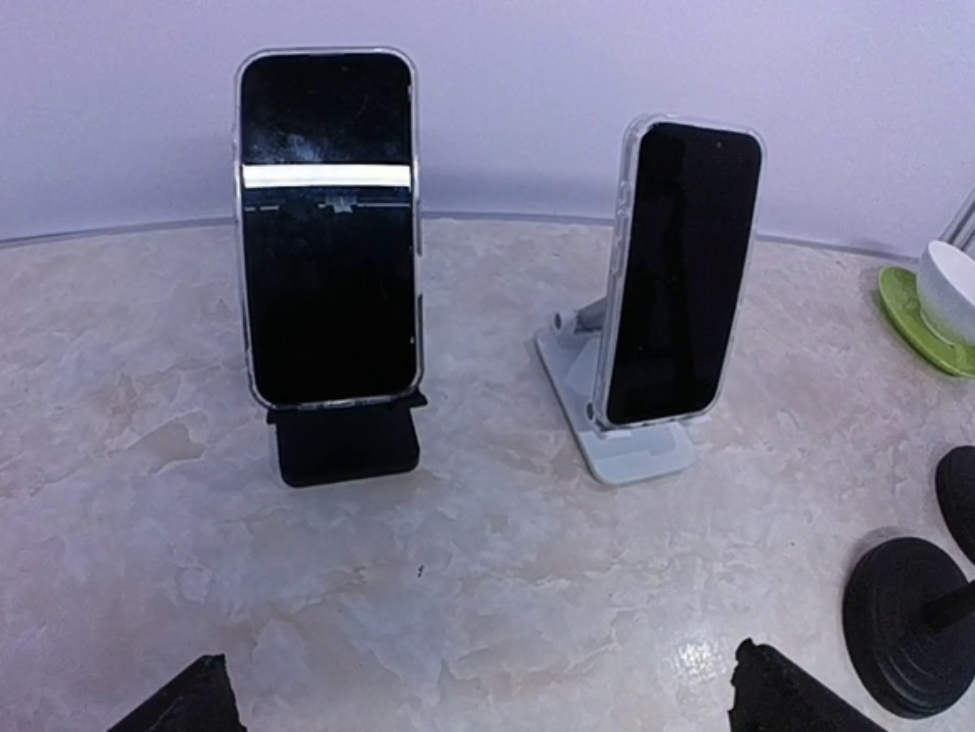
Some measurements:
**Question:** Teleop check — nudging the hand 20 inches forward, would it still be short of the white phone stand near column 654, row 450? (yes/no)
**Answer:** no

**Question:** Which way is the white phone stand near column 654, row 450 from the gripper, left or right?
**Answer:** right

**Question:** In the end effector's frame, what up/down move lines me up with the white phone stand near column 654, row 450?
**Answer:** 3.0 inches down

